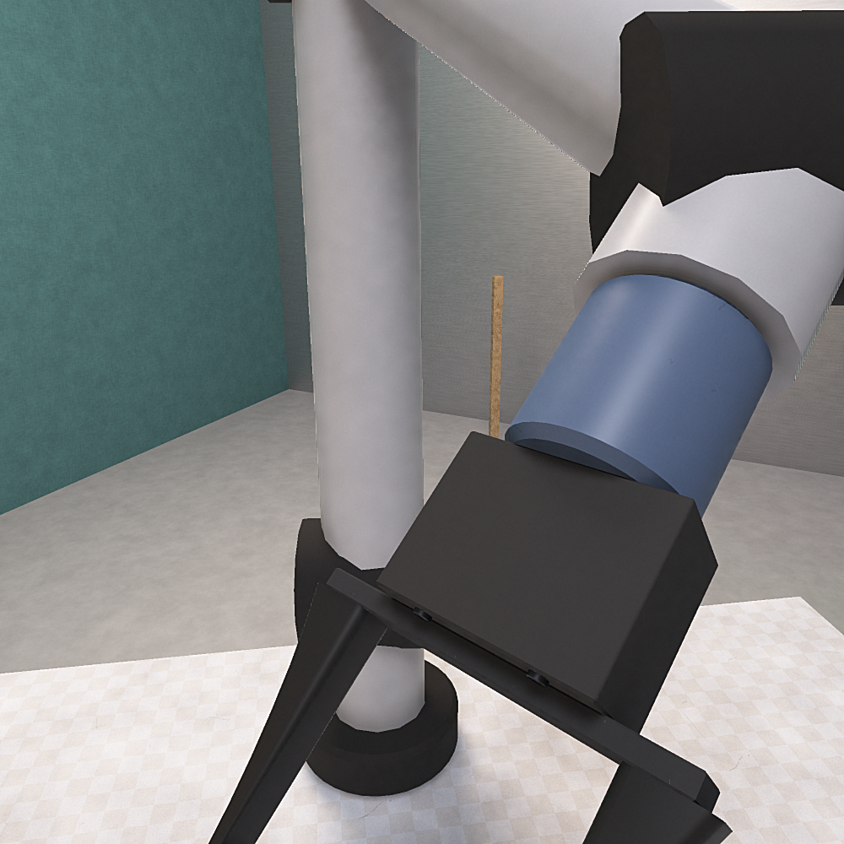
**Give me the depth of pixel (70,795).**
0.48 m

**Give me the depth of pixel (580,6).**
0.24 m

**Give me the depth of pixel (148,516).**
2.27 m

